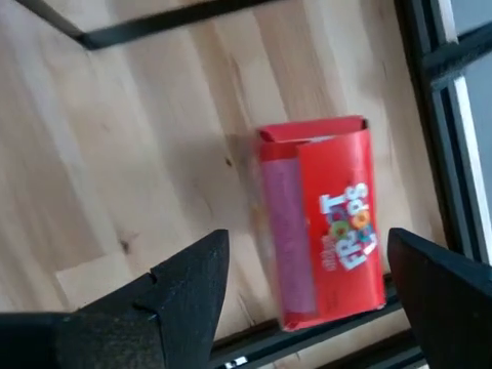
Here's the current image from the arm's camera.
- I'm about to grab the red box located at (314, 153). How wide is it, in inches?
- 1.5 in
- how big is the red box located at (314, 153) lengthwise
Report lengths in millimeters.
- 72 mm
